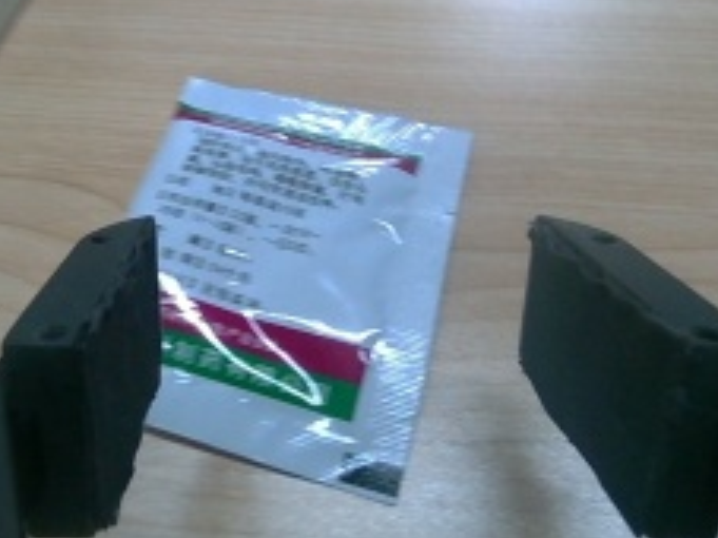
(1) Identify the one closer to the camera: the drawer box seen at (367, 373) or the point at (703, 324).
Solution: drawer box not visible
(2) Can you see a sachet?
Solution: yes
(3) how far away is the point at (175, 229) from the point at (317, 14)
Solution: 84 mm
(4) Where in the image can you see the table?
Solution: (640, 39)
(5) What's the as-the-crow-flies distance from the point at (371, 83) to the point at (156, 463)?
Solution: 104 mm
